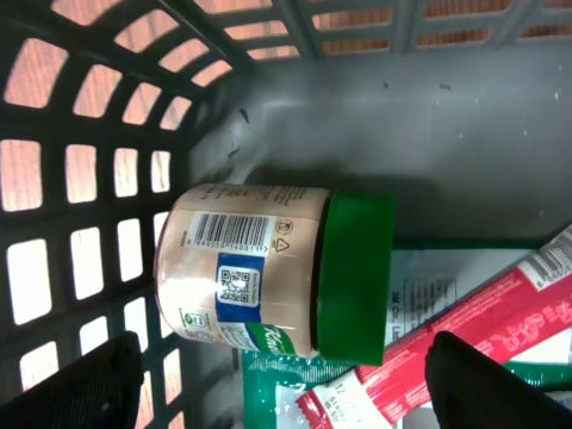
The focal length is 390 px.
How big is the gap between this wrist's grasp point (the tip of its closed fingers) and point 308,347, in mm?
41

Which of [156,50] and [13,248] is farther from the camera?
[156,50]

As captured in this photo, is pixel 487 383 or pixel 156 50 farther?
pixel 156 50

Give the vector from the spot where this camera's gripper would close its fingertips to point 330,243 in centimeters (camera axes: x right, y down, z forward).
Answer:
(1.6, -2.4, 3.2)

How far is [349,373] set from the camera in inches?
7.05

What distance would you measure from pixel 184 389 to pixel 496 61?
0.21 m

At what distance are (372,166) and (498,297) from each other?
7.7 centimetres

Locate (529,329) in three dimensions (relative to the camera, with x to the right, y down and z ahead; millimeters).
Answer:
(98, 46, 156)

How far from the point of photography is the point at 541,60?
0.512ft

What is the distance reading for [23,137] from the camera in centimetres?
11.3

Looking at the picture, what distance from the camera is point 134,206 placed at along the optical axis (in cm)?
16.4

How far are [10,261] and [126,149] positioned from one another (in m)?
0.06

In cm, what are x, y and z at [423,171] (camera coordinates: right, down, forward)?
(6.2, -2.0, 17.6)

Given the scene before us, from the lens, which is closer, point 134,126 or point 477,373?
point 477,373

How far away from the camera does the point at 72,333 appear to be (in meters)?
0.14

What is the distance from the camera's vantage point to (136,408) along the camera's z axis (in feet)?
0.31

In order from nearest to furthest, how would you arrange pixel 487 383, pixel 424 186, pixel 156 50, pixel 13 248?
pixel 487 383
pixel 13 248
pixel 156 50
pixel 424 186

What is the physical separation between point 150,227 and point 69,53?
8.2 cm

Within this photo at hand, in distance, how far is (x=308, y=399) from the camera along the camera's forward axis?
18.7 cm

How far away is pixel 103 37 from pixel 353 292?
11.0 cm

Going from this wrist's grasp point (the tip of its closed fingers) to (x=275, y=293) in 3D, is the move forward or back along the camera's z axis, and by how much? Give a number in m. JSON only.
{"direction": "forward", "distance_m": 0.033}

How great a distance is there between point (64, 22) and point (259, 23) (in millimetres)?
60

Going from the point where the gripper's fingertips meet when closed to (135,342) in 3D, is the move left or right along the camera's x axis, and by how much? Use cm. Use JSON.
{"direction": "left", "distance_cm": 3.5}

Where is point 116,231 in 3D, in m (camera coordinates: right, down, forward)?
(-0.068, 0.007, 0.155)

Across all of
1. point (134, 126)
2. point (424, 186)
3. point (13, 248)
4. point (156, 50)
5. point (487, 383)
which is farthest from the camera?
point (424, 186)

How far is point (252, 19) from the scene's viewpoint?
0.13 meters

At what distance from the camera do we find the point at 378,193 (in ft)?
0.59
